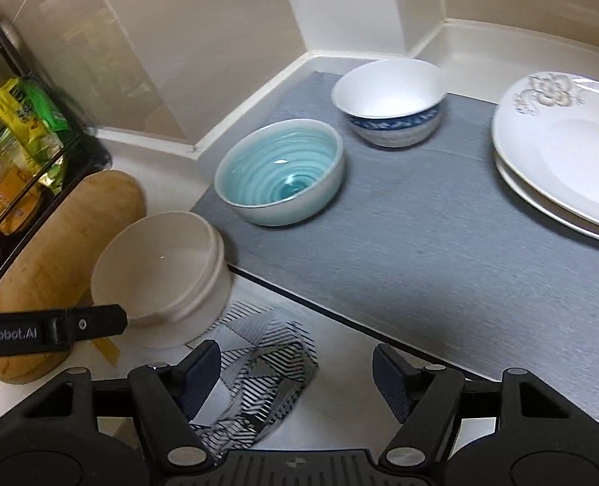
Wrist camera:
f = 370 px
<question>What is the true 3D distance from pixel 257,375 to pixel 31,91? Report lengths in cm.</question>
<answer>57.5</answer>
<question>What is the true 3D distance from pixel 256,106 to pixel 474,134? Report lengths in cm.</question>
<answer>25.8</answer>
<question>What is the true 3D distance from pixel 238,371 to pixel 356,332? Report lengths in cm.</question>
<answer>9.5</answer>
